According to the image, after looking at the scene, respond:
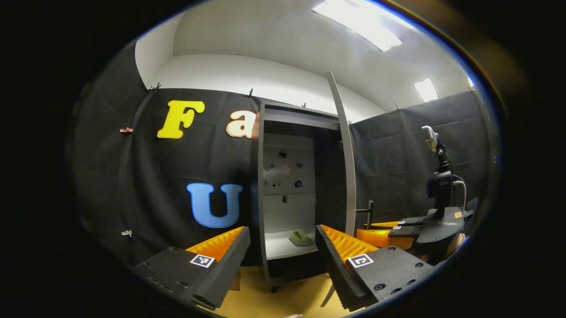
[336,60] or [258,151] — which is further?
[336,60]

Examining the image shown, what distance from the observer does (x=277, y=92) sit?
105.5 centimetres

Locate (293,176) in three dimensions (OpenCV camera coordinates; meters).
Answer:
(0.065, 0.095, 0.782)

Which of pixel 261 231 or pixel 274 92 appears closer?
pixel 261 231

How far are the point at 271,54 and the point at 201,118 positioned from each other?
1.189m

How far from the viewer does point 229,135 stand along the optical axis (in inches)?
30.93

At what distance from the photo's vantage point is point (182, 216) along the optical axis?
1.894 feet

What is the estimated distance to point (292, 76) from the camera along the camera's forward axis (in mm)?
1199

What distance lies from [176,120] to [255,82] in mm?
709

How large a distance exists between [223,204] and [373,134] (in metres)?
1.156

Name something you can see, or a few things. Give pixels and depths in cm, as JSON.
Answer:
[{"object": "cabinet", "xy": [289, 116], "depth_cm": 54.6}]

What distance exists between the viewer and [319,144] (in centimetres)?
81.8

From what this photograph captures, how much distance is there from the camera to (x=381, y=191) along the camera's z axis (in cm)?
83.0

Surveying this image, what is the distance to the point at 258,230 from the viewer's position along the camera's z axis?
1.307 feet

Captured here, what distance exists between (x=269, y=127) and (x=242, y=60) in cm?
104.2

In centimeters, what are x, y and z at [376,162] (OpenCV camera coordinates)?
(69.5, 1.1, 87.7)

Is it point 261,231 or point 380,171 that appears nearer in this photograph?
point 261,231

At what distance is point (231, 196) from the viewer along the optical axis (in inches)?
28.74
